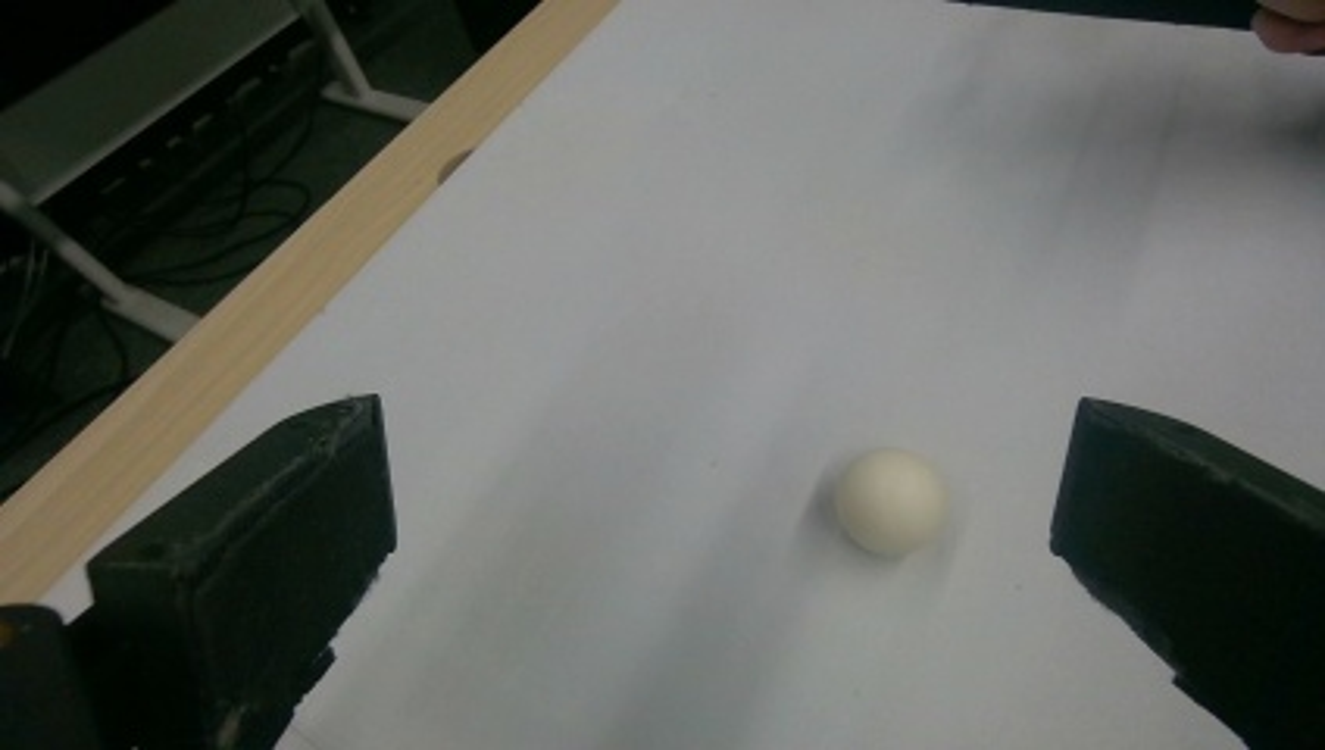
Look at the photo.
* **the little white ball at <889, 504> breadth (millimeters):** 38
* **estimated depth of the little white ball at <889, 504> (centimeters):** 24
